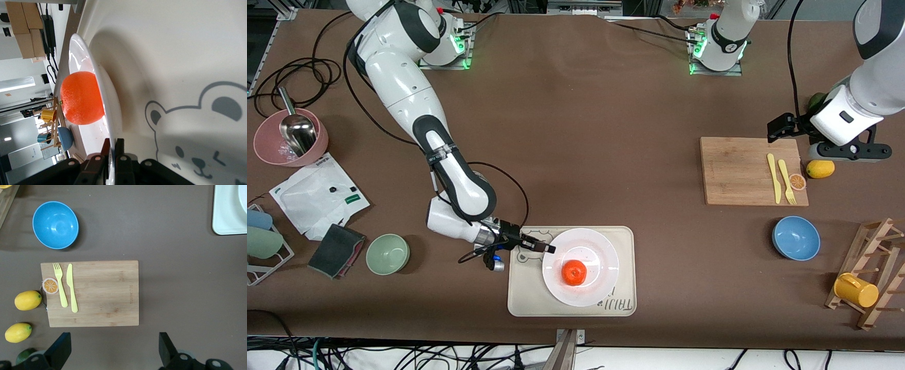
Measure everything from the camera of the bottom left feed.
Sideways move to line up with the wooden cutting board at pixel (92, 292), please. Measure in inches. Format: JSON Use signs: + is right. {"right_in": -4.0}
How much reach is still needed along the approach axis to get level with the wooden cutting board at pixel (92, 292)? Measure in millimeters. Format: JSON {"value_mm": 354}
